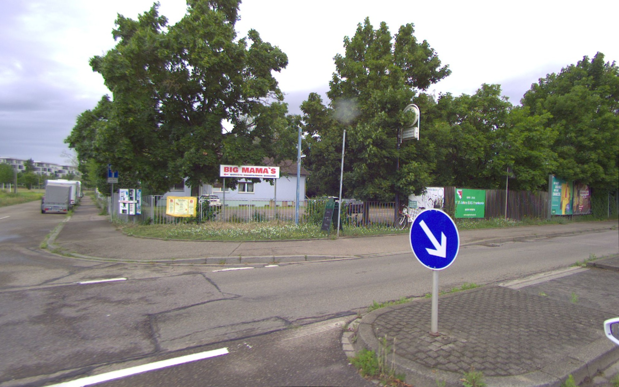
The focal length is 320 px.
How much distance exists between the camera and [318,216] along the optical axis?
13222 mm

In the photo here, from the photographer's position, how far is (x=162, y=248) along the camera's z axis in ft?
27.2

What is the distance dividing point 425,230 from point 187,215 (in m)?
11.8

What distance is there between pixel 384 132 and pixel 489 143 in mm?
9481

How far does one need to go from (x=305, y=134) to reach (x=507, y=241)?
906 centimetres

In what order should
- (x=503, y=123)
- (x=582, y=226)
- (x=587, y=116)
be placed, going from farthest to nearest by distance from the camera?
(x=587, y=116)
(x=503, y=123)
(x=582, y=226)

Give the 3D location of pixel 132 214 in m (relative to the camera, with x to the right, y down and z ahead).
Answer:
(-7.52, 0.74, 13.29)

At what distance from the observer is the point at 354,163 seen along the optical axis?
13902 mm

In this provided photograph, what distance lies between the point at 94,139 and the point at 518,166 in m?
20.4

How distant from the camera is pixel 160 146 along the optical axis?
12.6m

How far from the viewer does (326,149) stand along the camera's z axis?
13.8 meters

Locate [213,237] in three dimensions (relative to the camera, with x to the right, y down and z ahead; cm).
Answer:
(-293, 119, 948)

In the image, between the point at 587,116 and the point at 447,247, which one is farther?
the point at 587,116

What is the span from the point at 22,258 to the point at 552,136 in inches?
1103

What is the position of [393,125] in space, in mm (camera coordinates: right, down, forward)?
(3505, -2920, 13648)

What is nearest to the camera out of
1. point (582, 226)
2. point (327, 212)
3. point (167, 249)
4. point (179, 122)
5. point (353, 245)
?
point (167, 249)

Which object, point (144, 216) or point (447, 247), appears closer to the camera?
point (447, 247)

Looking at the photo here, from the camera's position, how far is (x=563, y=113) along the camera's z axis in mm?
22506

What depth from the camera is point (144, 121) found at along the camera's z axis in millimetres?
12432

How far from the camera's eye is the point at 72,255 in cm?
758

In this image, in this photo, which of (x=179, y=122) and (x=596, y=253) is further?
(x=179, y=122)

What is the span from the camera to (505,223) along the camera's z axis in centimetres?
1679

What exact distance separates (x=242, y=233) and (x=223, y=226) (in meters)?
1.43
